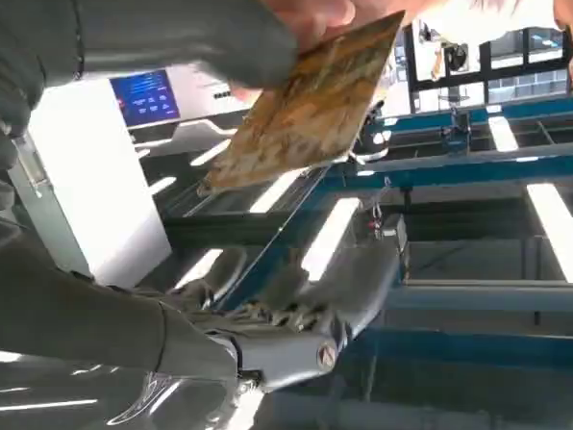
### Which one is closer to the lens, pixel <499, 218> or pixel <305, 414>, in this image? Return JSON.
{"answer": "pixel <305, 414>"}

### How far is pixel <512, 221> from where the picture was taken (feet)? Return JSON.
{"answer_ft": 10.1}

### quick check: pixel <388, 228> or pixel <510, 178> closer to cam? Return JSON.
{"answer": "pixel <388, 228>"}

### Of pixel <387, 363> and pixel <495, 225>, which is a longer way from the camera? Return JSON.
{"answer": "pixel <495, 225>"}

### Measure the straight-line distance from pixel <499, 218> to pixel <387, 363>. Use feet. Return JSON.
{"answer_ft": 5.2}

### dist pixel <305, 414> to pixel <512, 221> (feet)? Return JSON.
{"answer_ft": 6.9}

### Please give distance of pixel <388, 228> from pixel <510, 178>. Use feet. Return JSON.
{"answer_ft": 6.8}

